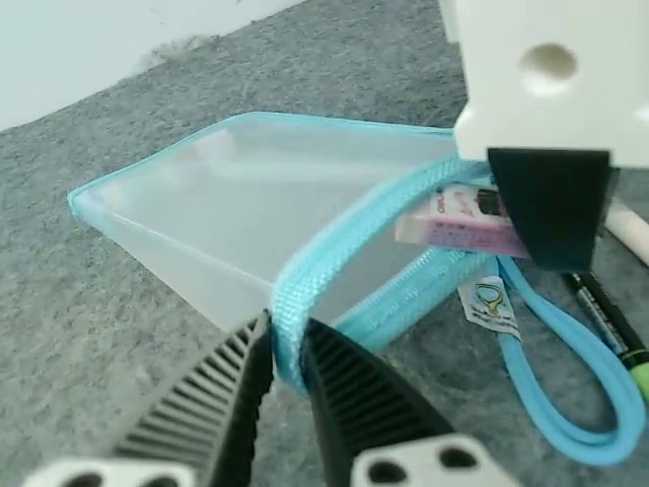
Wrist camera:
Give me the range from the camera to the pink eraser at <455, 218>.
0.116m.
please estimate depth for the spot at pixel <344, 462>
0.074m.
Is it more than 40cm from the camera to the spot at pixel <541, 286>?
No.
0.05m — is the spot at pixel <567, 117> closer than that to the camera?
No.
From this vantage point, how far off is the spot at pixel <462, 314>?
0.180m.
